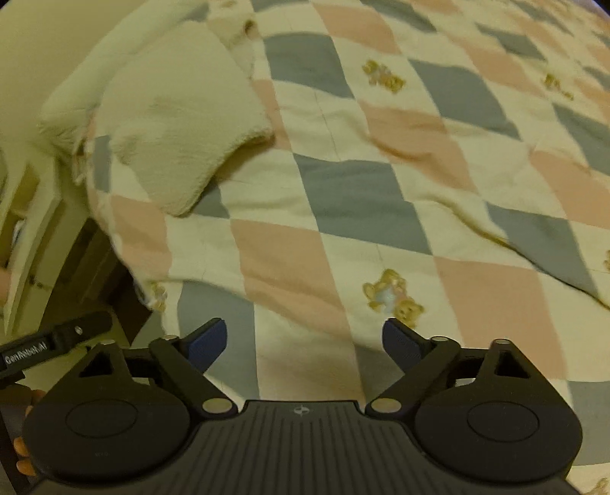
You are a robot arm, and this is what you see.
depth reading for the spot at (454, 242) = 30 cm
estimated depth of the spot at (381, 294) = 31 cm
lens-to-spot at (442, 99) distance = 35 cm
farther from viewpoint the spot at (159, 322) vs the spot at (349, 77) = The spot at (159, 322)
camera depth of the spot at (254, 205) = 38 cm
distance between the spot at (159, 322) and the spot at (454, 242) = 119 cm
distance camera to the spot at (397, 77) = 37 cm
